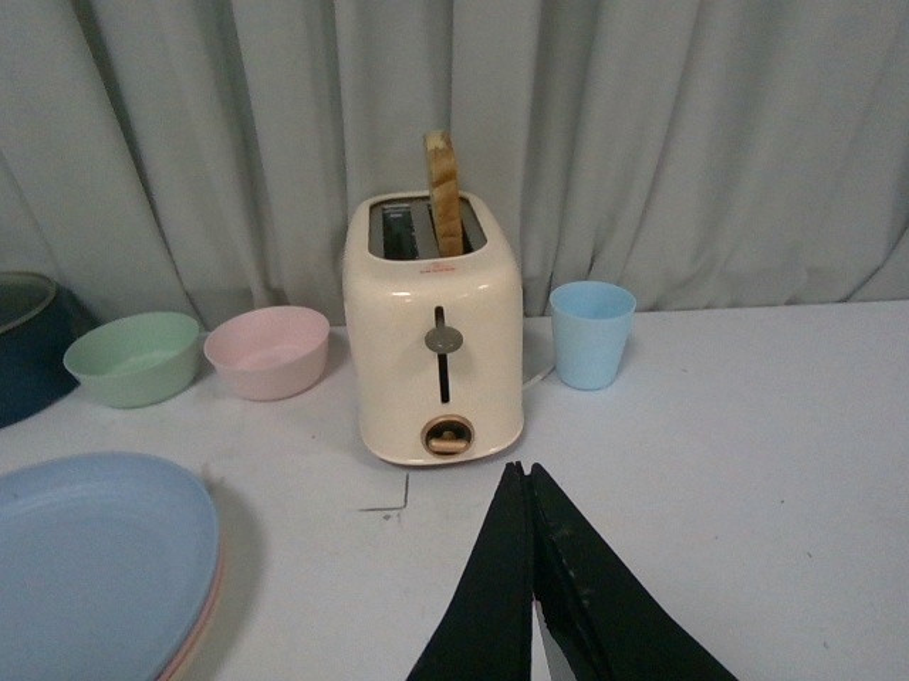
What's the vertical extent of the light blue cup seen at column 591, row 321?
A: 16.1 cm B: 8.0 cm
B
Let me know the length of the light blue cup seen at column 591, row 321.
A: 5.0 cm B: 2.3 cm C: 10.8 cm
C
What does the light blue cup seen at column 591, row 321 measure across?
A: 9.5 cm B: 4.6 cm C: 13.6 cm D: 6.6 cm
D
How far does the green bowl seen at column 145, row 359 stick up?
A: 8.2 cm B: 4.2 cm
B
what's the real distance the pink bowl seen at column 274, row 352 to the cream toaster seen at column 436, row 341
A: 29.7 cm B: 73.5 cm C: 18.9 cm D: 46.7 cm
A
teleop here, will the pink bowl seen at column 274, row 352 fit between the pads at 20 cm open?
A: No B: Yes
B
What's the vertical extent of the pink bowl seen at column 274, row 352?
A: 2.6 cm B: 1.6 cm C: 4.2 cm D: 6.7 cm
C
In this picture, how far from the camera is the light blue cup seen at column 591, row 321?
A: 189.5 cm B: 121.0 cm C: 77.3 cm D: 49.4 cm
D
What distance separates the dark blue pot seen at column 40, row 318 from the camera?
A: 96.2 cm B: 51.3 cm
B
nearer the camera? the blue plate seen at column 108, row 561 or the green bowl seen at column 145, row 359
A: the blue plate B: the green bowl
A
